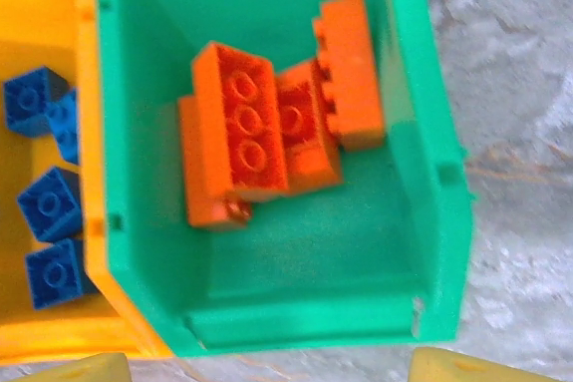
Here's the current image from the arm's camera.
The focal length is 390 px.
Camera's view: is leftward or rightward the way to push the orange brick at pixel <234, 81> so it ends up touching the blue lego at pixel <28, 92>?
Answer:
leftward
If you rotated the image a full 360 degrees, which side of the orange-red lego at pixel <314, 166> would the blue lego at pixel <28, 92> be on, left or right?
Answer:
left
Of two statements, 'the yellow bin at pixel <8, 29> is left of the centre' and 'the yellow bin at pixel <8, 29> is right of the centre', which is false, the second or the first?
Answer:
the second
